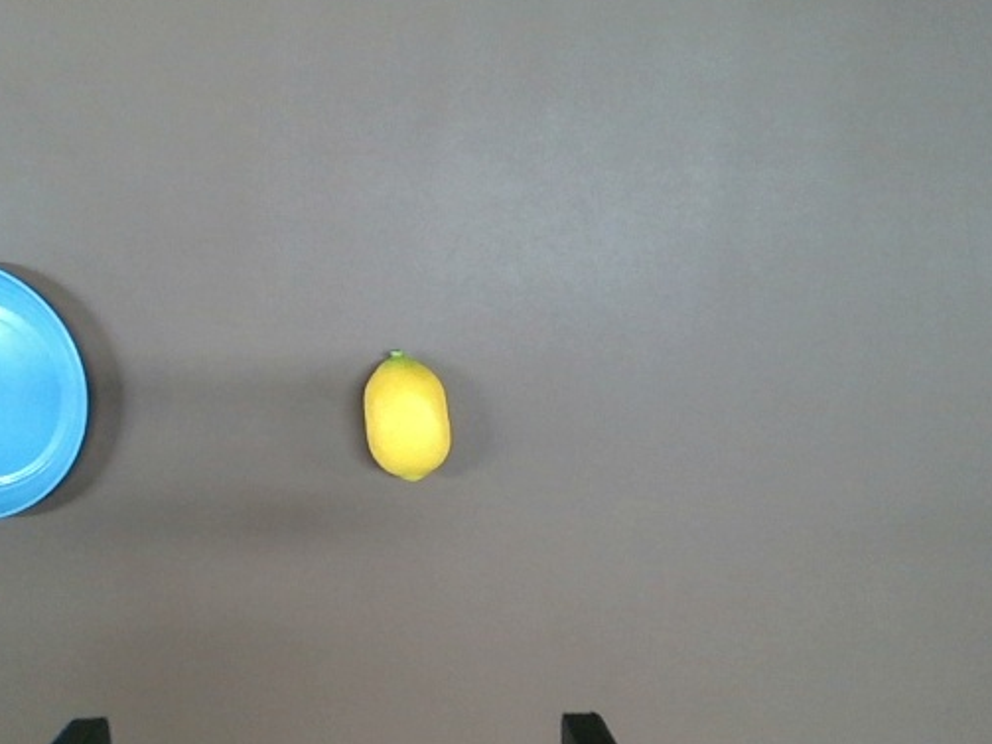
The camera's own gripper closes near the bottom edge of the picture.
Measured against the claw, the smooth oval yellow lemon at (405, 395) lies right.
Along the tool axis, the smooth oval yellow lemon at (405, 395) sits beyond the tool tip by 36 centimetres.
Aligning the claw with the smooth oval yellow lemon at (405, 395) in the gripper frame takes 2 centimetres right and 5 centimetres up.
